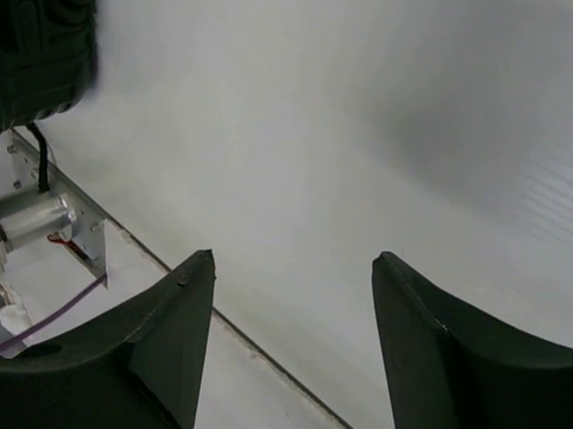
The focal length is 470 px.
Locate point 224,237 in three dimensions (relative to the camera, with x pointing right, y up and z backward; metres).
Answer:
(-0.054, -0.019, -0.410)

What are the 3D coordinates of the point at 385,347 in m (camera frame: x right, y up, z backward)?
(0.028, -0.037, -0.130)

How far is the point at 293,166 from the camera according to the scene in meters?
0.32

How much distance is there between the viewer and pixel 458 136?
239 millimetres

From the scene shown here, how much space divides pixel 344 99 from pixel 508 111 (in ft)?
0.30

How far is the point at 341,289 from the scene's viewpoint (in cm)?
34.5

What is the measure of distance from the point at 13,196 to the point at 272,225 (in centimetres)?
36.3

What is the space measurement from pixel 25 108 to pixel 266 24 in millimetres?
223

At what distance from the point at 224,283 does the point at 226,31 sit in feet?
0.75

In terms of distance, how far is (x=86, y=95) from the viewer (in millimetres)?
457

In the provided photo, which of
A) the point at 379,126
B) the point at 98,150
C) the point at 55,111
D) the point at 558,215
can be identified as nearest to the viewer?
the point at 558,215

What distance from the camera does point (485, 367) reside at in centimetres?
6.1

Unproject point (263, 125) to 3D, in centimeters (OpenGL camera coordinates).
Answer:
(-1.6, 6.2, -32.4)

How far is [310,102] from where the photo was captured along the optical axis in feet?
0.95

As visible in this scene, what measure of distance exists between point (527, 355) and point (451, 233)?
0.21m

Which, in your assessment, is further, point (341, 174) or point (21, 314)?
point (21, 314)

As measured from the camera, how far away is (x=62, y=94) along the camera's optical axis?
0.40 metres

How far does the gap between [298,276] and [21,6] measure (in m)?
0.27

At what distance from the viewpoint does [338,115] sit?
28.1cm

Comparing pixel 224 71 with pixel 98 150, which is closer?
pixel 224 71

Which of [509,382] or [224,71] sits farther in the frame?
[224,71]

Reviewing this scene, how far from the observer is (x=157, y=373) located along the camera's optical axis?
0.297 ft

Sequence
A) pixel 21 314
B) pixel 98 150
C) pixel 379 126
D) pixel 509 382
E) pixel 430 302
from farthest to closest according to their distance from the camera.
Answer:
pixel 21 314 → pixel 98 150 → pixel 379 126 → pixel 430 302 → pixel 509 382
